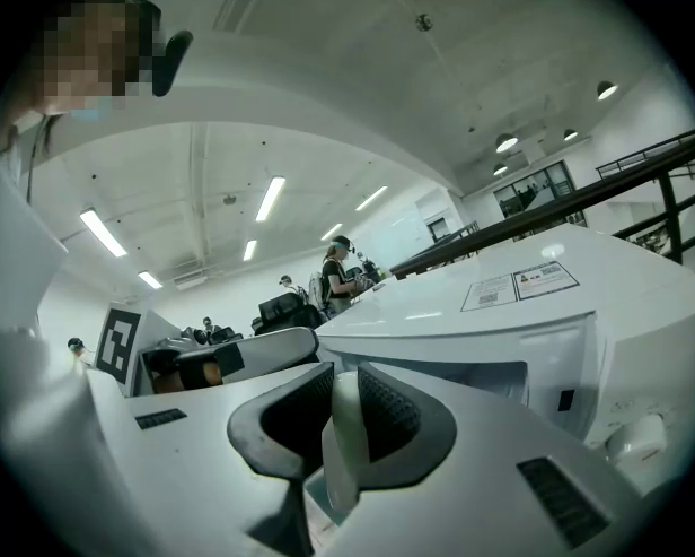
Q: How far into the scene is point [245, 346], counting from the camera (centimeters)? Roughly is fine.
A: 10
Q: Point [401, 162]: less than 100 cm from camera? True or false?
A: false
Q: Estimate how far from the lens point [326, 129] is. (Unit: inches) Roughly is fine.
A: 41
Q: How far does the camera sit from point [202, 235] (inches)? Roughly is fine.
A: 125
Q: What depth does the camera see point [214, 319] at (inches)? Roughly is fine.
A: 155
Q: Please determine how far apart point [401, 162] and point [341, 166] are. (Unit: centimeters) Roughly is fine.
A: 197
